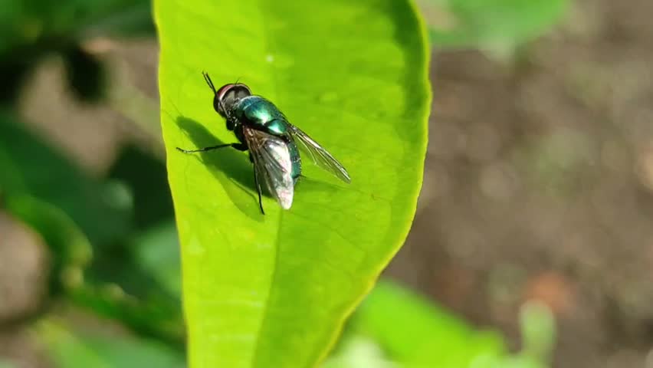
[request] Guess how far the green bottle fly @ [267, 142] is from the lens. (Unit: mm)
[reply] 85
[request] How long do you think the green bottle fly @ [267, 142] is, in mm?
[reply] 12
